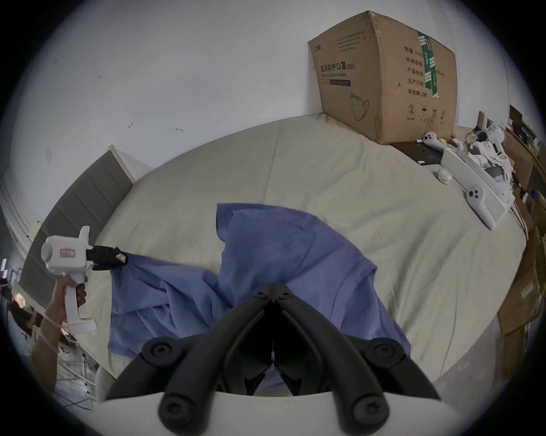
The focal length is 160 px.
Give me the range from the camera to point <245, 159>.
Somewhere near 555 mm.
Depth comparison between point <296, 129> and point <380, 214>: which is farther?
Looks like point <296, 129>.
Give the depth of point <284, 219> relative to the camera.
268 mm or so.
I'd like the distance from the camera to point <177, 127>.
I'd say 817 mm.
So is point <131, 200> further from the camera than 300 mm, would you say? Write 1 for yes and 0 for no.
1
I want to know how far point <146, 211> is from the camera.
Maybe 507 mm.
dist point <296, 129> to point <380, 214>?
Close to 587 mm.
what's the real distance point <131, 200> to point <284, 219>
approx 913 mm
